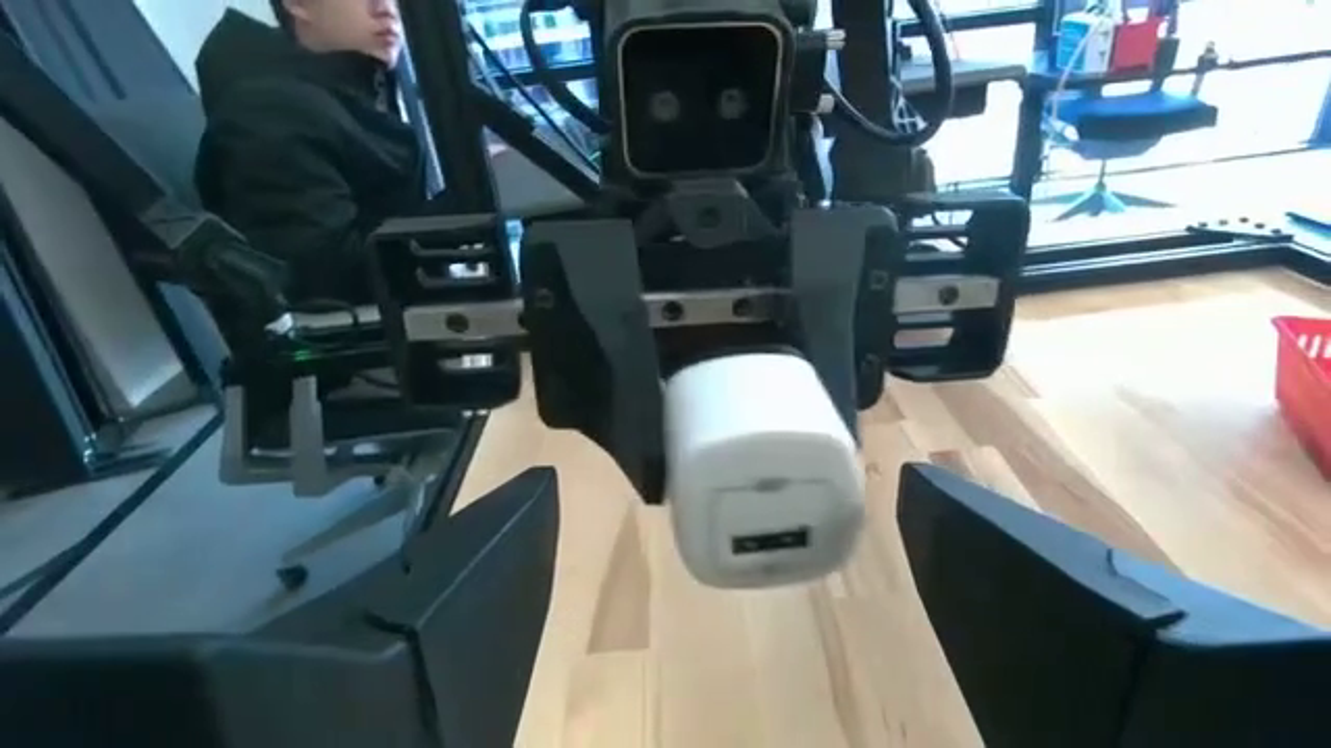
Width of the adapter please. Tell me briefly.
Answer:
To grasp the adapter, the gripper must open about 3.0 centimeters.
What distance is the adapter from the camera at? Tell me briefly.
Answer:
The adapter sits 10.1 centimeters from the camera.
